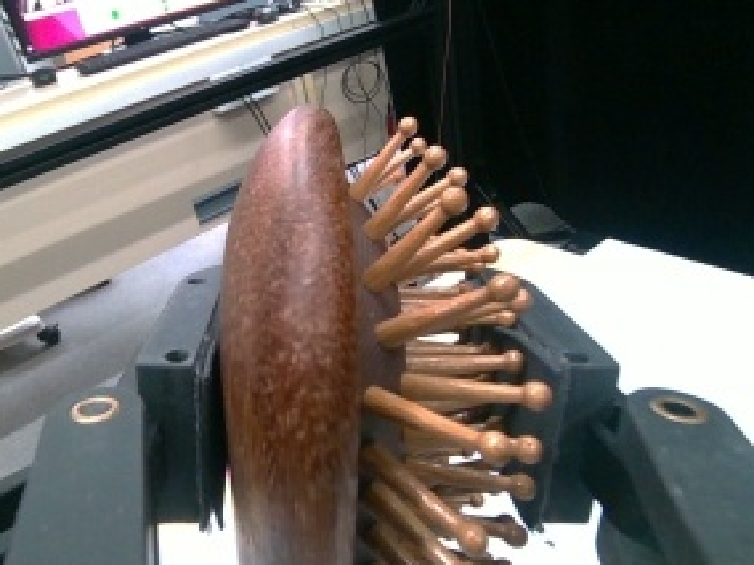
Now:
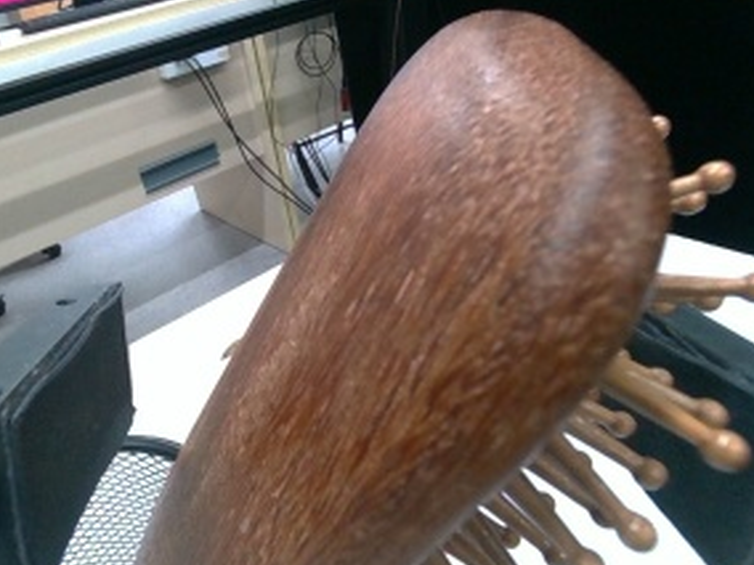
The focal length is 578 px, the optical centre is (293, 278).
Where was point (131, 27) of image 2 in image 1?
[184, 67]
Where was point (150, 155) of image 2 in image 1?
[202, 187]
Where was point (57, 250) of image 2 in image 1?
[108, 283]
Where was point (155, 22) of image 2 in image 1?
[206, 60]
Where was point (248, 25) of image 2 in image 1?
[296, 64]
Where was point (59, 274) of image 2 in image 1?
[110, 303]
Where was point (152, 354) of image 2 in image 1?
hidden
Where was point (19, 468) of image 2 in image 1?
on the gripper
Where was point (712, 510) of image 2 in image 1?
on the gripper
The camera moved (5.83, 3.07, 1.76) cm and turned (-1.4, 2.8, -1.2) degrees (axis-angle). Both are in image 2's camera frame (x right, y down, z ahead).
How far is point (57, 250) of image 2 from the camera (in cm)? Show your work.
In image 1: (108, 283)
Lens distortion: small
With the camera's turn undone = (108, 283) rotated by (1.4, -2.8, 1.2) degrees = (76, 265)
Shift in x = 76 − 57 = 19 px
Pixels from centre = 76 − 293 = -217 px
Depth = (focal length × move right − pixels from centre × move ahead) / shift = (578 × 5.83 − (-217) × 1.76) / 19 = (3369.74 − (-381.92)) / 19 = 3751.66 / 19 = 197.5 cm
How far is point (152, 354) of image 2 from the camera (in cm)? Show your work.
In image 1: hidden, so can't triangulate
Depth by eye ≈ 40.6 cm
